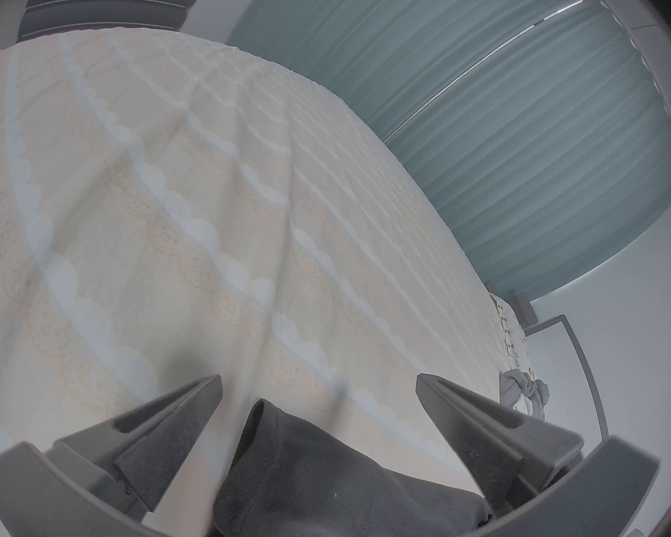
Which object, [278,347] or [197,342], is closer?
[197,342]

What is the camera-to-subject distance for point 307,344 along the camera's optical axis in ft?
0.433

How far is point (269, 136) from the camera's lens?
0.734 feet

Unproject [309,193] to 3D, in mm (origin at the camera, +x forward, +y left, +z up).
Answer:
(219, 27, 81)

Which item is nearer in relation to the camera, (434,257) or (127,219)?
(127,219)

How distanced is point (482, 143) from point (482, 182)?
0.258 metres

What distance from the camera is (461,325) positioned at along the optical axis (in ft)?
1.326

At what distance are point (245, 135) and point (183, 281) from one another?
17.7cm

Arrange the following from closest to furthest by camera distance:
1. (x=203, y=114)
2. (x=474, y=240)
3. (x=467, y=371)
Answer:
(x=203, y=114) → (x=467, y=371) → (x=474, y=240)

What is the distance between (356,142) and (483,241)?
4.511 ft

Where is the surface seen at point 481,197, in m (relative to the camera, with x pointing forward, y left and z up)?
(1.273, -1.013, 0.488)

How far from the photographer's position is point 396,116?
119.1 centimetres

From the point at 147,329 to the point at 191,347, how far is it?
0.073 feet

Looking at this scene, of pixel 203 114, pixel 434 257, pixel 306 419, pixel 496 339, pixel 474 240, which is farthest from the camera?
pixel 474 240

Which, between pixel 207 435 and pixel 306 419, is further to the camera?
pixel 306 419

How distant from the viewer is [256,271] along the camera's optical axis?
0.417 feet

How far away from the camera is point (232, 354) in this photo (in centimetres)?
9.5

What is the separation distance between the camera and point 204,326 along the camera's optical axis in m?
0.091

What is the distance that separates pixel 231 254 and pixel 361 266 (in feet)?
0.447

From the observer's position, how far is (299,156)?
24.8 cm

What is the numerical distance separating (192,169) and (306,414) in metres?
0.181

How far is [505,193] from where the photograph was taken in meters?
1.200

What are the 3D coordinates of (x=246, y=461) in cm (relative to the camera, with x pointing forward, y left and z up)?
(6.7, 3.8, -8.5)
